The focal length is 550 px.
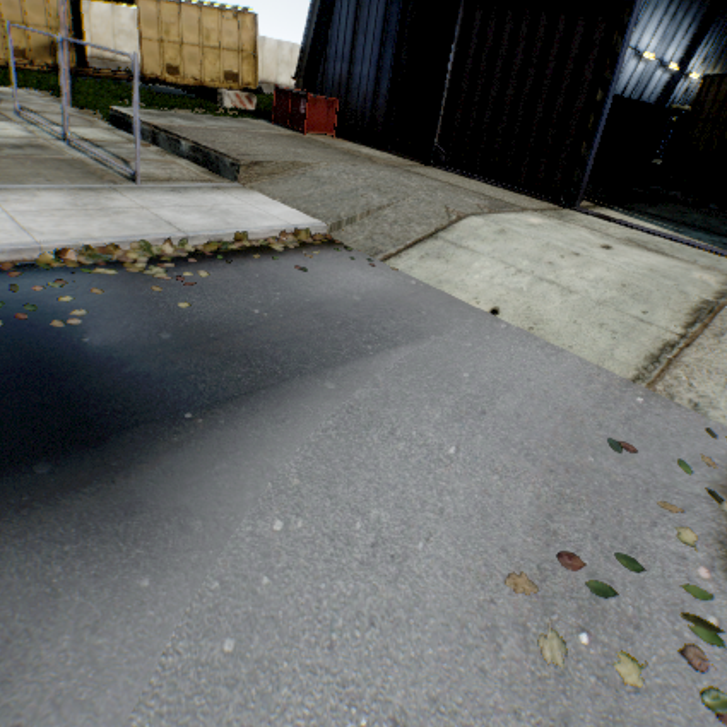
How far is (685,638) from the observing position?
10.9ft

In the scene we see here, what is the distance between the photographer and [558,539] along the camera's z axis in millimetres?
3931

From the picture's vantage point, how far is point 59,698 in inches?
106

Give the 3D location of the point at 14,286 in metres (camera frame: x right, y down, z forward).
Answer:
(-3.80, -0.87, 6.27)

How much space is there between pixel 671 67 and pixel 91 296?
4044 centimetres

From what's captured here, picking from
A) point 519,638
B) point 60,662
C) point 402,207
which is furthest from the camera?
point 402,207

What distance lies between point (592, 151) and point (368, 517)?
36.3 ft

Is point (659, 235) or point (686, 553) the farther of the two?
point (659, 235)

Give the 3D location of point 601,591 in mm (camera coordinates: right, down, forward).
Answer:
(1555, 1467, 3560)

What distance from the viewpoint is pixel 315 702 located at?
2.79 m

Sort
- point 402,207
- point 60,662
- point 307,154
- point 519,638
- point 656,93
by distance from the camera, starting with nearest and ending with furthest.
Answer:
point 60,662, point 519,638, point 402,207, point 307,154, point 656,93

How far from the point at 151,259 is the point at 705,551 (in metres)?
7.09

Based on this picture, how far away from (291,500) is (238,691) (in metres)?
1.31

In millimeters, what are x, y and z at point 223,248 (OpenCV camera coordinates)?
(-2097, -1765, 8370)

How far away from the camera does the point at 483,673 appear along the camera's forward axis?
9.86ft

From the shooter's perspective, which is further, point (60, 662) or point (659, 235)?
point (659, 235)

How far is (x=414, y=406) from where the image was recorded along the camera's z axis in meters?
5.23

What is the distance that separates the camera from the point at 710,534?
164 inches

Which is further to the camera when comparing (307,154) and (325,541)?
(307,154)

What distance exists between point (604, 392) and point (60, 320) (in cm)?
580

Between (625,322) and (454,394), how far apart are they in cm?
326

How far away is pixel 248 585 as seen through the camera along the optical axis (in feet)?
10.9

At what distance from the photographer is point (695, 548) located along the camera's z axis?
13.1 feet
